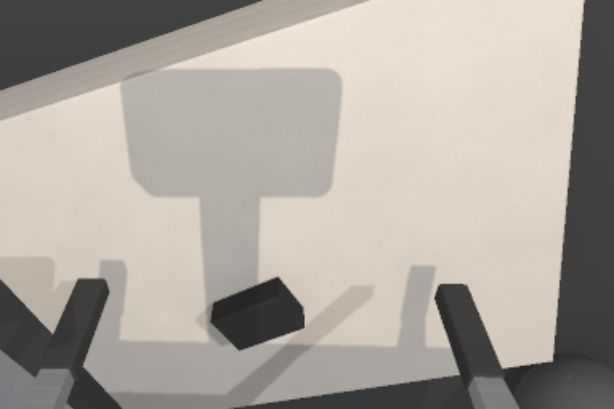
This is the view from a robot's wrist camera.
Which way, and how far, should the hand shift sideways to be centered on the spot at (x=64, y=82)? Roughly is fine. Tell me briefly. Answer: Looks like 0.07 meters left.
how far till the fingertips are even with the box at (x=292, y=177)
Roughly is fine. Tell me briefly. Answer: About 0.03 meters, forward only.
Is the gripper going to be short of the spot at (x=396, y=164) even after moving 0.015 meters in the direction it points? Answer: yes
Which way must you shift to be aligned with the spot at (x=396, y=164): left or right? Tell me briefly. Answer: Right, I think.
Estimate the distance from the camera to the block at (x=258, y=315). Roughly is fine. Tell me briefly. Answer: Maybe 0.18 meters.
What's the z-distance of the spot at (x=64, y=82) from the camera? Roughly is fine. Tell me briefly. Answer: The spot at (x=64, y=82) sits about 0.16 meters away.
